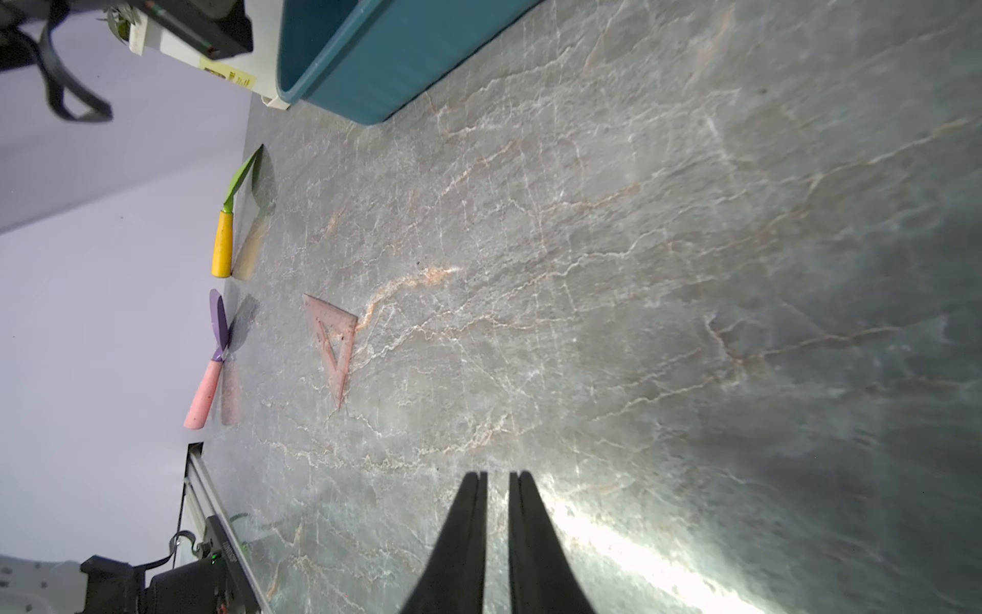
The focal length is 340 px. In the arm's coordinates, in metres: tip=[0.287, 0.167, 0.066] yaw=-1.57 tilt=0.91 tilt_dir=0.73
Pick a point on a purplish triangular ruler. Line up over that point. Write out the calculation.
Purplish triangular ruler: pixel (332, 323)
Going straight down, the gripper lands at: (588, 455)
Error right in the image ~ -0.231 m
Error up in the image ~ 0.064 m
Image right, in the arm's axes = (cos(yaw), sin(yaw)) = (cos(-1.57), sin(-1.57)) = (0.001, -1.000)
Image up, in the arm's axes = (-sin(yaw), cos(yaw)) = (1.000, 0.001)
Move = error right * image right + error up * image up = -0.231 * (0.001, -1.000) + 0.064 * (1.000, 0.001) = (0.064, 0.231) m
Target = tip + move = (0.287, 0.167) + (0.064, 0.231) = (0.351, 0.398) m
Length of the move = sqrt(0.064**2 + 0.231**2) = 0.240 m
Lined up to begin with (within 0.02 m)? 0.240 >= 0.02, so no
